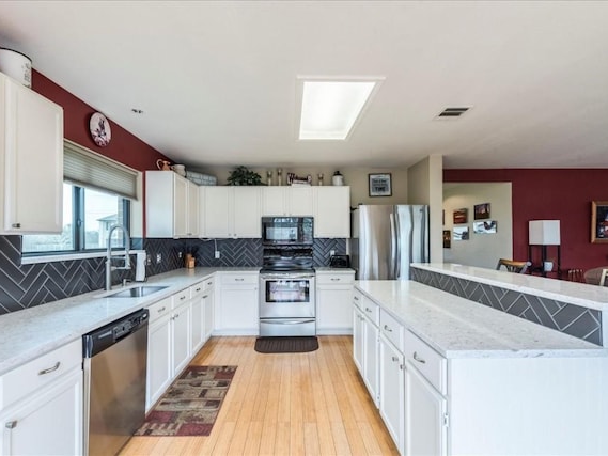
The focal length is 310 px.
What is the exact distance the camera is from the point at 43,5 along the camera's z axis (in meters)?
1.40

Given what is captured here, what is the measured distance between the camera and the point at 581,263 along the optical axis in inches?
212

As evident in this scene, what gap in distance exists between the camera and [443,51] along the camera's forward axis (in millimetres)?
1809

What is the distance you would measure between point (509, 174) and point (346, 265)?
3.20 metres

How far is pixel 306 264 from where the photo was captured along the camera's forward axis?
183 inches

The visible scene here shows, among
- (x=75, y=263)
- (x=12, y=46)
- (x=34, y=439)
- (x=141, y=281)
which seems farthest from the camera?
(x=141, y=281)

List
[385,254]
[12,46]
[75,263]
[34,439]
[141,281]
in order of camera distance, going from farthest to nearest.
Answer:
1. [385,254]
2. [141,281]
3. [75,263]
4. [12,46]
5. [34,439]

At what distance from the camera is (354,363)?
3252mm

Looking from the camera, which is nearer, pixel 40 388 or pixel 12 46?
pixel 40 388

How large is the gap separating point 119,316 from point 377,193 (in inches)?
158

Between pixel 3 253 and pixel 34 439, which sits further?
pixel 3 253

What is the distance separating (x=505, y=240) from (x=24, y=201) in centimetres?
628

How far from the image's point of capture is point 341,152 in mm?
3978

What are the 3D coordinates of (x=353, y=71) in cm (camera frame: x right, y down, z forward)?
(31, -101, 200)

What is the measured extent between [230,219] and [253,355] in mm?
1906

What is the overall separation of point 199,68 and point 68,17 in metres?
0.67

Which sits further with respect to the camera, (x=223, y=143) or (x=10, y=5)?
(x=223, y=143)

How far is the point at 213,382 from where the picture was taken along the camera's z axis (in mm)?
2867

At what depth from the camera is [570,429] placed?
1295 millimetres

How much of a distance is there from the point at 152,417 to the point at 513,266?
3.83 meters

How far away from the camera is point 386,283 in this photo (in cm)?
295

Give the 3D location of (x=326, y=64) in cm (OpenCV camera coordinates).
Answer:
(14, -102, 193)

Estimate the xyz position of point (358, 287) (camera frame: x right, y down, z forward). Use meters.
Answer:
(0.49, 0.54, 2.82)
